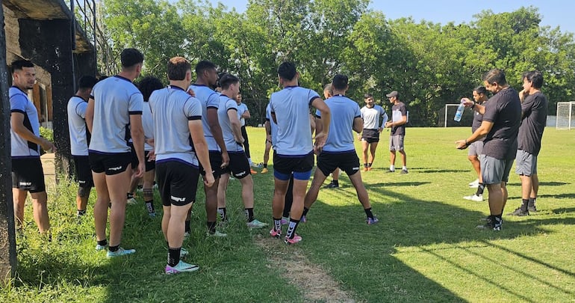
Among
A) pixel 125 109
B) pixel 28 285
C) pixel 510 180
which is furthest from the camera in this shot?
pixel 510 180

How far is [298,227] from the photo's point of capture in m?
5.56

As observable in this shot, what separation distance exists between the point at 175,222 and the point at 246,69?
40.1 meters

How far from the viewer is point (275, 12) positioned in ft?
148

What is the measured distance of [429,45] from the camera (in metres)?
48.2

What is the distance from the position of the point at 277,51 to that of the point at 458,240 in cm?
4073

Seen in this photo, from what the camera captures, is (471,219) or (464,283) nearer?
(464,283)

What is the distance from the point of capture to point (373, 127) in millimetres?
10203

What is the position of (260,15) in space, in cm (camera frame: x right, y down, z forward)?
(-276, -1414, 4478)

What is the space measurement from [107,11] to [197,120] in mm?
41809

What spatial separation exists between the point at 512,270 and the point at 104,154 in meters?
4.04

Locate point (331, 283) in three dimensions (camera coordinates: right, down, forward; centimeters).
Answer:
(39, 117, 380)

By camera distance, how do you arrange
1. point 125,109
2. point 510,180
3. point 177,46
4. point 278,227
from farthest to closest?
point 177,46 > point 510,180 > point 278,227 > point 125,109

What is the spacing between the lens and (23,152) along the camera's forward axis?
444 cm

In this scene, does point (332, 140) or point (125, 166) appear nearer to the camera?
point (125, 166)

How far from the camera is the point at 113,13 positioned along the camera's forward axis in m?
40.2

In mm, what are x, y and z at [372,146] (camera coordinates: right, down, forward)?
(2081, -128, 10570)

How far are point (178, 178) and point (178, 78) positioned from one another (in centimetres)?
89

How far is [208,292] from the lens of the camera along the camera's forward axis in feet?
11.7

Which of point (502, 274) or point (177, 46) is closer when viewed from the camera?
point (502, 274)

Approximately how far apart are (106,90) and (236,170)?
1918 mm

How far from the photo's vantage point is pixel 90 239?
15.4ft

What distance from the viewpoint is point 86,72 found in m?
9.25
